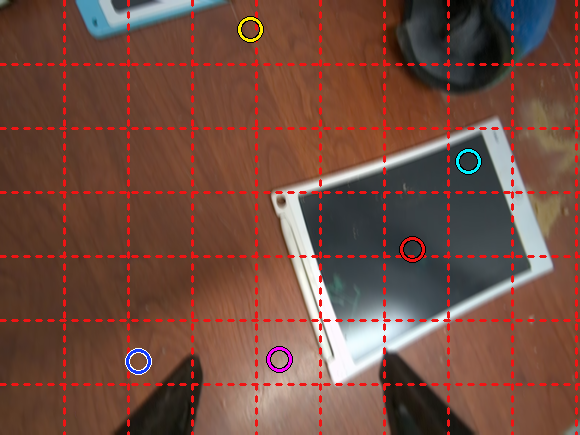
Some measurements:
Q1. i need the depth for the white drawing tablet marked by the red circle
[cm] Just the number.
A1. 22.2

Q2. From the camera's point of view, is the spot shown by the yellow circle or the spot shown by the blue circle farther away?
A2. spot shown by the yellow circle

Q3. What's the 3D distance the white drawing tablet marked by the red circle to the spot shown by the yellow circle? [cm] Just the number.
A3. 23.8

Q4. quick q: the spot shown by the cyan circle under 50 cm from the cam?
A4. yes

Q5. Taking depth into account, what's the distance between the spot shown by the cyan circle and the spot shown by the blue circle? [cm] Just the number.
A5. 33.3

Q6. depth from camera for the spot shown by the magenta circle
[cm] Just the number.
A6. 19.5

